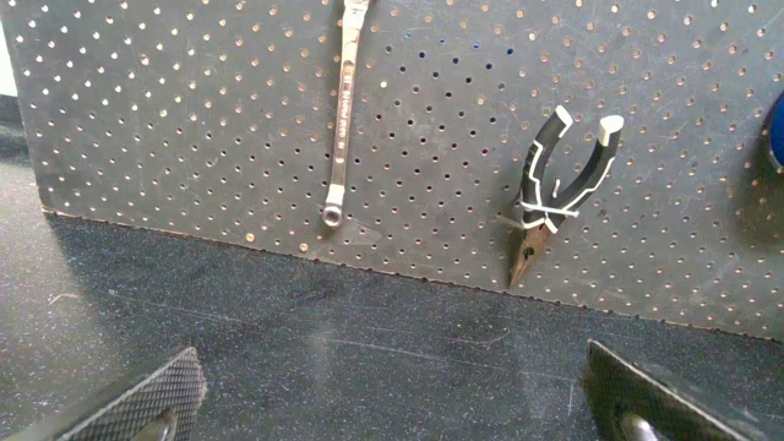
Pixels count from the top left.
> For this frame, decide whether the end effector is aligned with the wrench to within 4cm.
Nope
> Would the jaws have to travel up or down in the wrist-cam image to be aimed directly at the pegboard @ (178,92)?
Up
> Compared with the jaws, is the pegboard on the left or the right?
Left
> The pliers @ (548,206) are to the right of the end effector, true?
Yep
> how far is the pegboard in front of gripper along the direction its pointing
26cm
